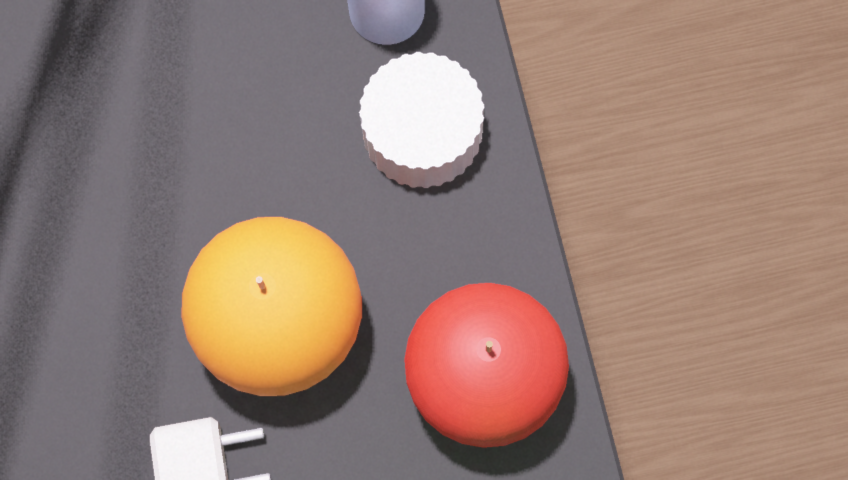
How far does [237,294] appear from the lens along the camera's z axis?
55.7 cm

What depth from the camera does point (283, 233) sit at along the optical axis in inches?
22.45

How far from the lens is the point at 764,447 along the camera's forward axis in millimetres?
1313

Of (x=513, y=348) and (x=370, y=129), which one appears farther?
(x=370, y=129)

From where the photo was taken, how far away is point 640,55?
141.8cm

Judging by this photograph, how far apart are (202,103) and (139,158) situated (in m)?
0.037

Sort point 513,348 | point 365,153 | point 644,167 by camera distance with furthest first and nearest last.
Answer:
point 644,167, point 365,153, point 513,348

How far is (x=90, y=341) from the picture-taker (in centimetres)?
62.0

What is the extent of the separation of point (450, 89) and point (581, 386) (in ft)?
0.452

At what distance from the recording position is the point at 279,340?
557 mm

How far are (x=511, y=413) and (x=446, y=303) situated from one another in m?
0.050

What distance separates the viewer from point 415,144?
24.20 inches

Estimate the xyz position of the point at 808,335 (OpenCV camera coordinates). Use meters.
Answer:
(0.354, 0.088, 1.340)

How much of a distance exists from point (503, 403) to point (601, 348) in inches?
31.34

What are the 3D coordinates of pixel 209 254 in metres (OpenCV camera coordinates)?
(-0.084, 0.006, 0.572)

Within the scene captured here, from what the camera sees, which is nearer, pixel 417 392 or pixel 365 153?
pixel 417 392

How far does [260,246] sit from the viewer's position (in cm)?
56.4
